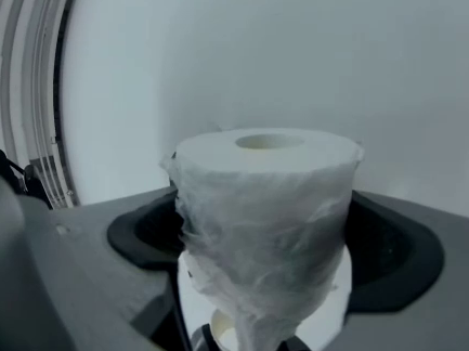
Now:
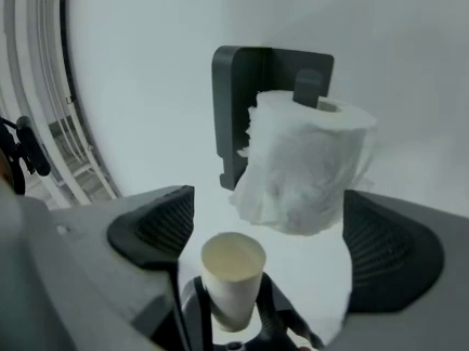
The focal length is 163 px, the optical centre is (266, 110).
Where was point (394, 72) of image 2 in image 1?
[382, 147]
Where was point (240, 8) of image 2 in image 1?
[212, 81]
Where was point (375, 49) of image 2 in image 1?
[358, 125]
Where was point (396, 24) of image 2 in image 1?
[381, 94]
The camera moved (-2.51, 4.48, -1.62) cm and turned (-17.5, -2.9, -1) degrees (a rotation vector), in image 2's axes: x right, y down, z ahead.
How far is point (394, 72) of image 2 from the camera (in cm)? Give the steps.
In image 1: (382, 147)
Lens distortion: too large to triangulate
Depth ≈ 17.6 cm
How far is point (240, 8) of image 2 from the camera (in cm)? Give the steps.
In image 1: (212, 81)
Lens distortion: too large to triangulate
Depth ≈ 21.8 cm
